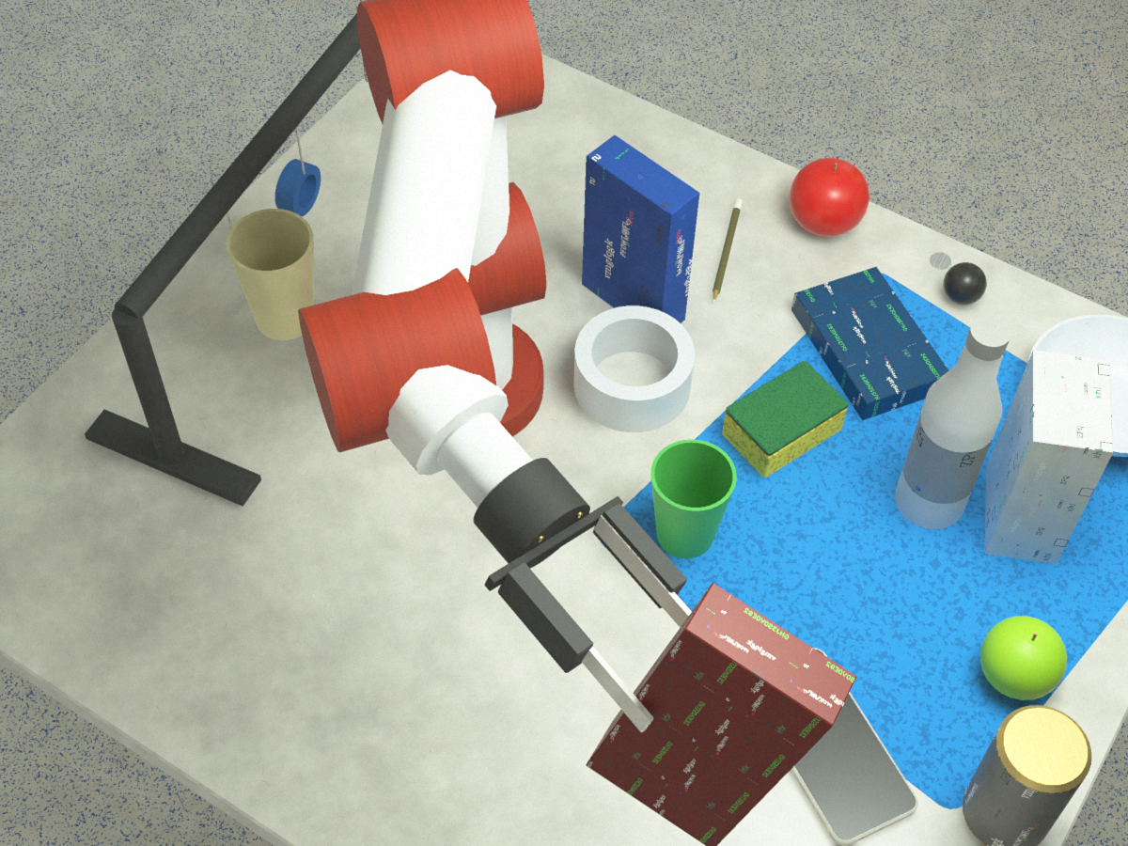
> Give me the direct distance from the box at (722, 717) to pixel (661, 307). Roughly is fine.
around 2ft
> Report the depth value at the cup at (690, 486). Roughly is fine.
around 4ft
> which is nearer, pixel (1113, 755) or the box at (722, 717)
the box at (722, 717)
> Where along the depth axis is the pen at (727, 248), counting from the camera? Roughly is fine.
around 5ft
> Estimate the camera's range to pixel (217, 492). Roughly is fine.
around 5ft
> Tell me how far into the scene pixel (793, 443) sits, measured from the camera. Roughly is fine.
around 5ft
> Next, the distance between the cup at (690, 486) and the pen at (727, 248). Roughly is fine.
around 1ft
